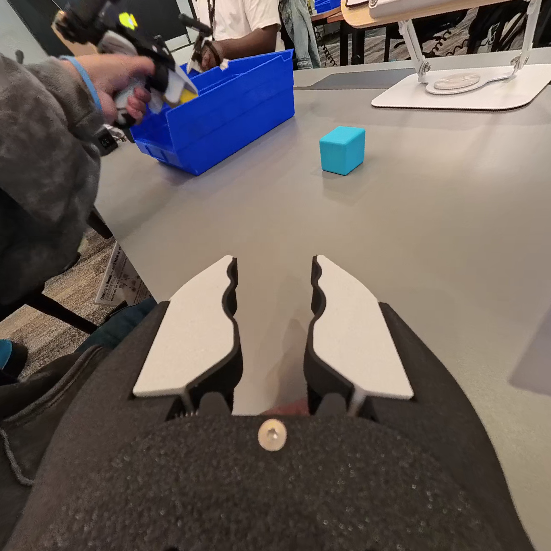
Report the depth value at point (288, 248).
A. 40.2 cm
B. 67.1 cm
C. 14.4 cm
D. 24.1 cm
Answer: D. 24.1 cm
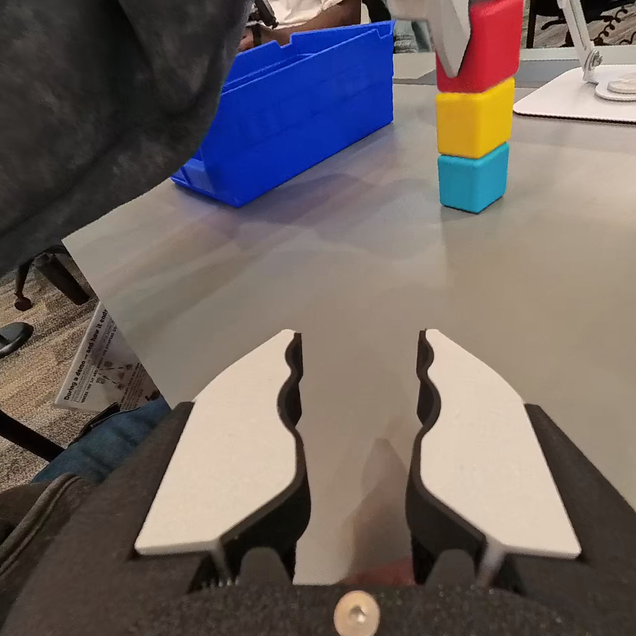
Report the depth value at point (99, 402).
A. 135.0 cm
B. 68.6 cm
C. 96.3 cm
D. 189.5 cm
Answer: B. 68.6 cm
